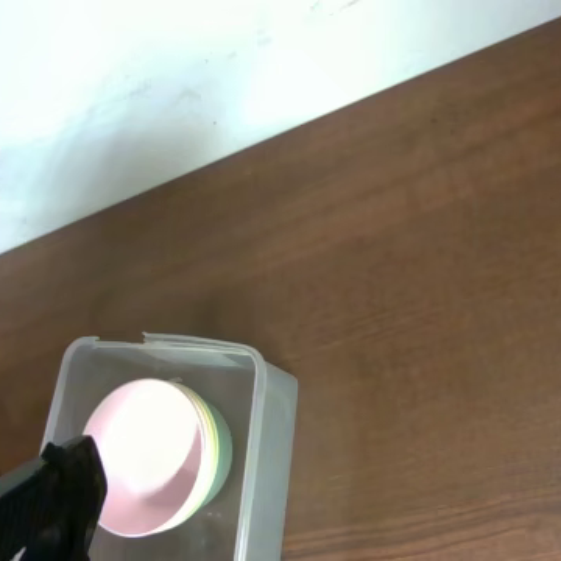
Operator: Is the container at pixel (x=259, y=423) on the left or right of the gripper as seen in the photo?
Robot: Left!
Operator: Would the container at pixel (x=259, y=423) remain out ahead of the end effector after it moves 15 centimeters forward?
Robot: Yep.
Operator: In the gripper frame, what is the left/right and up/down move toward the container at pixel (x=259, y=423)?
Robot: Left: 6.4 centimeters, down: 17.6 centimeters.
